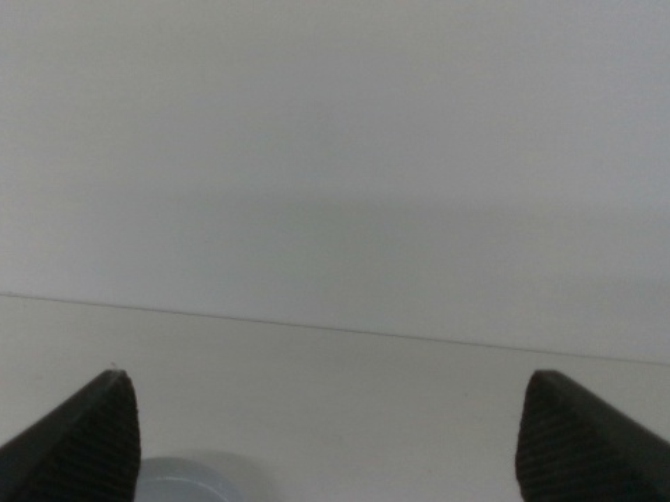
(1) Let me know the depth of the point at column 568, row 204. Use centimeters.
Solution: Approx. 58.5 cm.
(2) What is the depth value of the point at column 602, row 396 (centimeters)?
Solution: Approx. 61.5 cm.
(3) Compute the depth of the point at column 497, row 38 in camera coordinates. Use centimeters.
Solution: Approx. 53.5 cm.
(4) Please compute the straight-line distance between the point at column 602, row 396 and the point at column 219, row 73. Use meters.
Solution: Approx. 0.467 m.
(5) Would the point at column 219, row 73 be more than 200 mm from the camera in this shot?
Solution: Yes.
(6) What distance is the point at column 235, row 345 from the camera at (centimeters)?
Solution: Approx. 69.1 cm.
